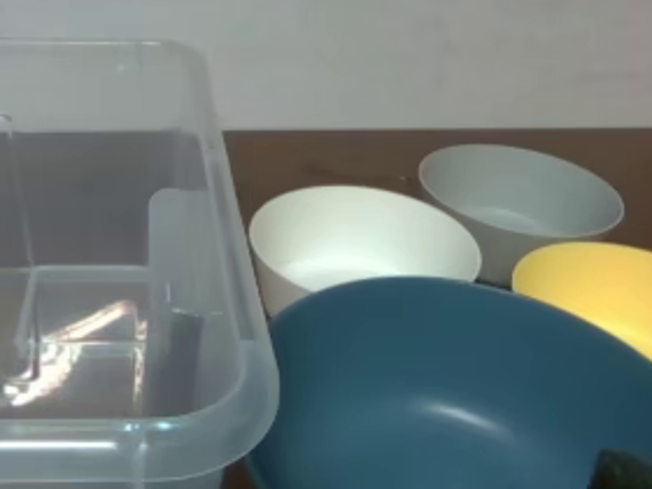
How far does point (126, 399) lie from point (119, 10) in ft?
1.023

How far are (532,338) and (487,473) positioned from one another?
0.062 metres

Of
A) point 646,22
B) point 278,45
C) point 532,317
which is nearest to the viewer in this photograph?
point 532,317

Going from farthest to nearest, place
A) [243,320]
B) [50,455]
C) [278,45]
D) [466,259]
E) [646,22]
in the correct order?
[646,22] → [278,45] → [466,259] → [243,320] → [50,455]

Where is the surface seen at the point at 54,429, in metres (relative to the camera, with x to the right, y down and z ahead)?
(-0.054, 0.037, 0.145)

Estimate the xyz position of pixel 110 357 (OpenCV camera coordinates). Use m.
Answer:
(-0.107, 0.056, 0.366)

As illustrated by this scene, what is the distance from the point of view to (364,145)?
0.622 meters

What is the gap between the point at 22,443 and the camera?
14.2 centimetres

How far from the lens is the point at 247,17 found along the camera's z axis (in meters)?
0.564

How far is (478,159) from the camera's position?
52.7 cm

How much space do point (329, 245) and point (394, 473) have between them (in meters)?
0.167

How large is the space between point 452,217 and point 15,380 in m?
0.254

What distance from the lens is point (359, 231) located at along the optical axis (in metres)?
0.465

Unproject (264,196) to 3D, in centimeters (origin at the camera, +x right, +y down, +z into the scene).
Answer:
(-4.4, -3.3, 52.8)

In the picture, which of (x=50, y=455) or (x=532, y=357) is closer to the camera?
(x=50, y=455)

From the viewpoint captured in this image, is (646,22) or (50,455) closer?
(50,455)

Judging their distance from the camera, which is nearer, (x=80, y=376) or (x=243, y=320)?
(x=243, y=320)

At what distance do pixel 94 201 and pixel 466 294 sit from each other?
197 millimetres

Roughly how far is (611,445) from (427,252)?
0.157 m

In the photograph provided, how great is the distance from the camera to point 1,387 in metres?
0.338

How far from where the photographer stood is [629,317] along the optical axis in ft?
1.423

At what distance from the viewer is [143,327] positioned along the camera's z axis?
15.20 inches

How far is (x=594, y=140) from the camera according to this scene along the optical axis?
0.684 metres
